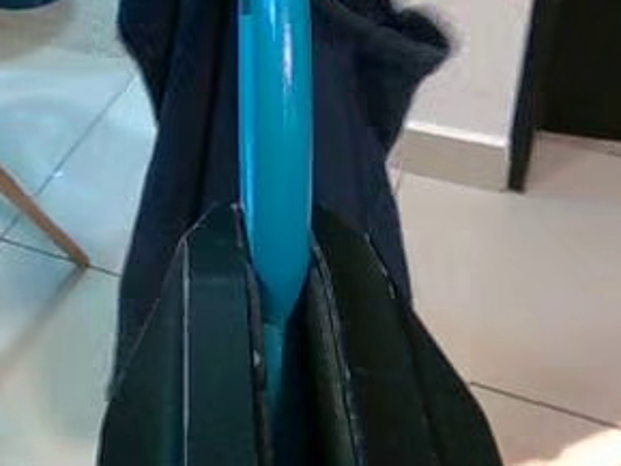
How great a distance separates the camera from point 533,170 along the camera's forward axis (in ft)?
4.201

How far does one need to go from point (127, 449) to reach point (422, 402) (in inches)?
0.95

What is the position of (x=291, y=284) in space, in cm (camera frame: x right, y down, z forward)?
(-0.2, 0.5, 8.6)

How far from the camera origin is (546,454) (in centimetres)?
103.1

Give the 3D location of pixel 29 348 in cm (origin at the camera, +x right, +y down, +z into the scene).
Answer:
(-37.9, 15.5, 115.9)

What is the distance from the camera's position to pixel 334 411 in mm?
75

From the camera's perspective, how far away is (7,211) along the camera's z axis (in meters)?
1.339

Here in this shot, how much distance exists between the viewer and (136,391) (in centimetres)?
7.4

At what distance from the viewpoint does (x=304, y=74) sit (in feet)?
0.277

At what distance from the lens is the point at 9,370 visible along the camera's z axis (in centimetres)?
113.6

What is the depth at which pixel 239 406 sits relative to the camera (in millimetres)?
70

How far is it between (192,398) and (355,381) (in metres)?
0.014

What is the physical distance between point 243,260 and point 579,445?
3.361 ft

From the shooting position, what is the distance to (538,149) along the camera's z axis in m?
1.309

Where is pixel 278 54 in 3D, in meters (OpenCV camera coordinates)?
(-0.003, -0.017, 0.084)
